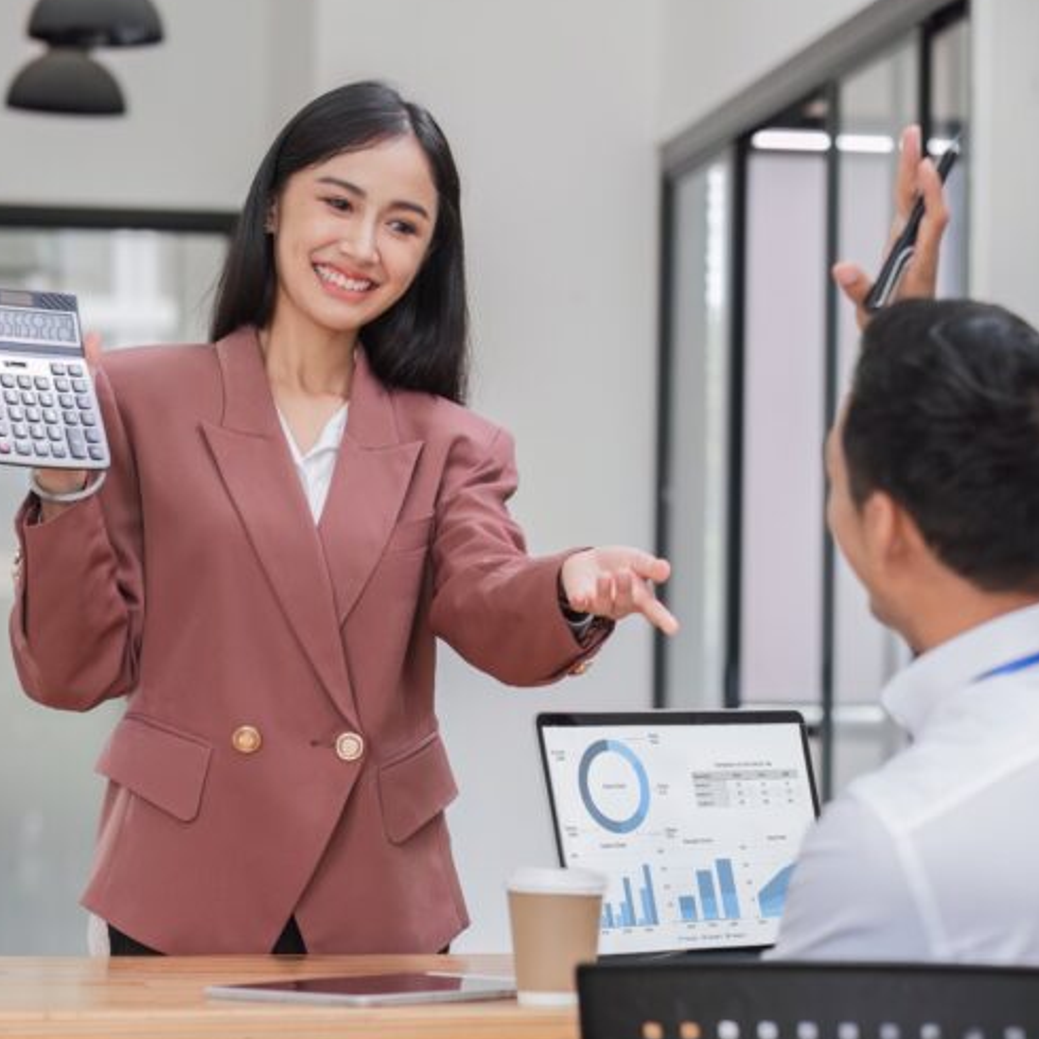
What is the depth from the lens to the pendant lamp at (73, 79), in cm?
642.6
